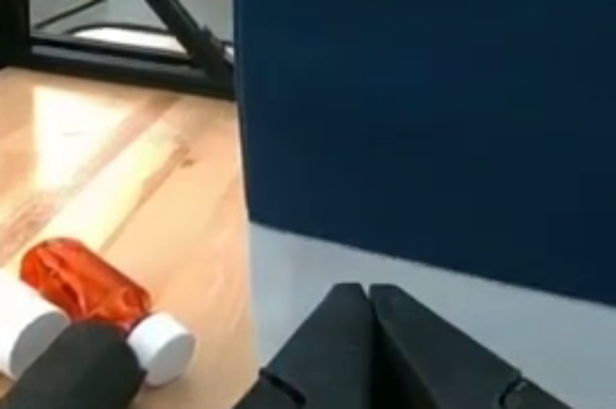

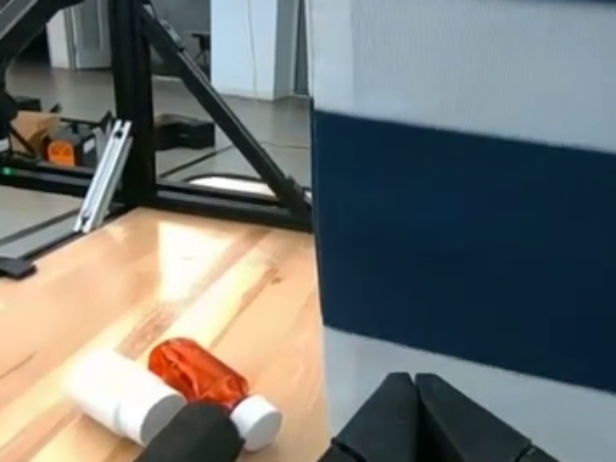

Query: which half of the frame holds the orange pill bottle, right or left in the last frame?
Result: left
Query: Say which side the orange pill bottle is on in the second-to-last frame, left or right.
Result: left
